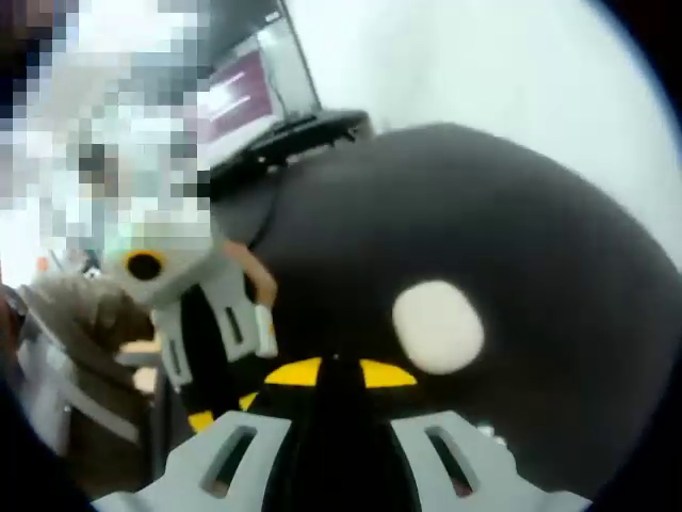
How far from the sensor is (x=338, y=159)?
17.95 inches

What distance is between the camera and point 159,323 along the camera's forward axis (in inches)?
4.65

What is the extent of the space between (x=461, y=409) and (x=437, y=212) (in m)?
0.20

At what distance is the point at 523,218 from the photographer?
0.19 meters

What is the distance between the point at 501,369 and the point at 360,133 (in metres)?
1.25

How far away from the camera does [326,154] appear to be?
0.52 metres

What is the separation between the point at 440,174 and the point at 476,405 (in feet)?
0.99

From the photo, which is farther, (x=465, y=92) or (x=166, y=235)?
(x=465, y=92)

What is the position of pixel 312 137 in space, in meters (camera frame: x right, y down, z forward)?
(-0.159, -0.646, 1.086)

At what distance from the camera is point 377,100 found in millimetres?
849

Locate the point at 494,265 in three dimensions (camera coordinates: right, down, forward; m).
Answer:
(0.129, 0.007, 0.159)

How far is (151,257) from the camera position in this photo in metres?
0.09

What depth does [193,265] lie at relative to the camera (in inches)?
4.37

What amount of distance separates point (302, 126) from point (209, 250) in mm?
1216

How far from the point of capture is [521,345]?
0.11 m

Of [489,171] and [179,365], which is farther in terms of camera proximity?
[489,171]

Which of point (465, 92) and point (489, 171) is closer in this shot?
point (489, 171)
